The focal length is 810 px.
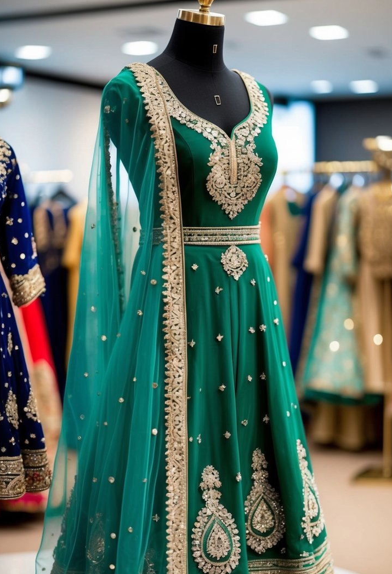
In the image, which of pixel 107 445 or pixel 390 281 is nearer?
pixel 107 445

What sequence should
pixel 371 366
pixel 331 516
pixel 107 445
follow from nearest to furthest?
pixel 107 445
pixel 331 516
pixel 371 366

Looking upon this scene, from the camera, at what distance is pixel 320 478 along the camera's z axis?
4229 mm

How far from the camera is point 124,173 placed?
199 cm

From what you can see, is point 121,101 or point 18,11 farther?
point 18,11

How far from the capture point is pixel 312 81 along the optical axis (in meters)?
8.12

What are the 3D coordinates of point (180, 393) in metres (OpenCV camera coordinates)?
(-0.04, 0.24, 1.80)

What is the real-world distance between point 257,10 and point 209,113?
3.31m

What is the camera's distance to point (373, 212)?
4.15 meters

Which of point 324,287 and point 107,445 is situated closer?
point 107,445

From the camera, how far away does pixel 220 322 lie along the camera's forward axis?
186cm

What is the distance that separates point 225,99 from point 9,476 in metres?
1.08

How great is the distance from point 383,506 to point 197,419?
2.24 metres

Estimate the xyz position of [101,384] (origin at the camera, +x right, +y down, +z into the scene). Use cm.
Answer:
(-22, 23, 191)

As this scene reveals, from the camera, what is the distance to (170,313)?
1.82 meters

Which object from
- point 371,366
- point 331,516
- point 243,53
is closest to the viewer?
point 331,516

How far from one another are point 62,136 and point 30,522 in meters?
4.55

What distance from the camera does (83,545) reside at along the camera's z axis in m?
1.86

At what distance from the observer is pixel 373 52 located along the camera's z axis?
6.47m

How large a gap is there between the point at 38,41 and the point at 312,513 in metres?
4.78

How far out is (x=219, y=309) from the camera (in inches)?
73.7

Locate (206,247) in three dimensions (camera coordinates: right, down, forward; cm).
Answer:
(3, -9, 190)

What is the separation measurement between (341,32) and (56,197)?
2.27 metres
